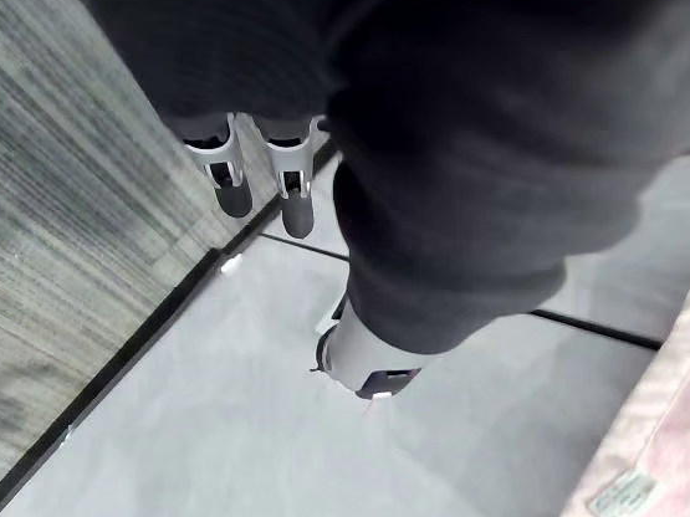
What's the camera's distance to point 384,229? 3.0 inches
Between point 55,516 and point 148,225, which is at greater depth? point 148,225
Can you tell me which is farther away, point 460,119 or point 658,480? point 658,480
